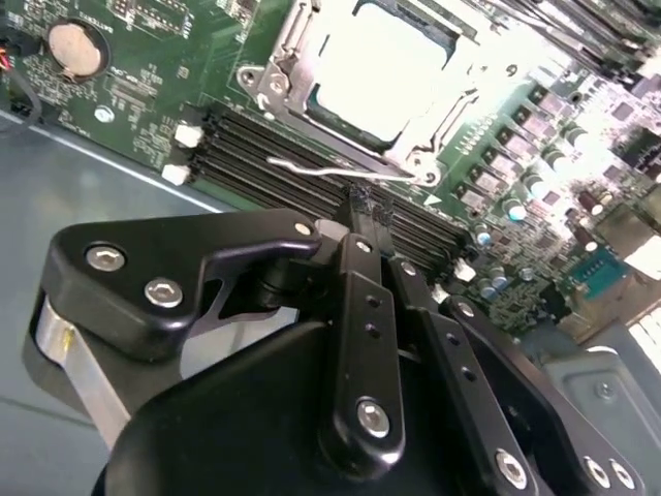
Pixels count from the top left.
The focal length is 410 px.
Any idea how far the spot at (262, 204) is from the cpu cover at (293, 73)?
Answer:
I get 6.6 cm.
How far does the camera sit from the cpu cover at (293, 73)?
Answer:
That's 16.5 cm.
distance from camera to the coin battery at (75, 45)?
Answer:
Maybe 16.3 cm.
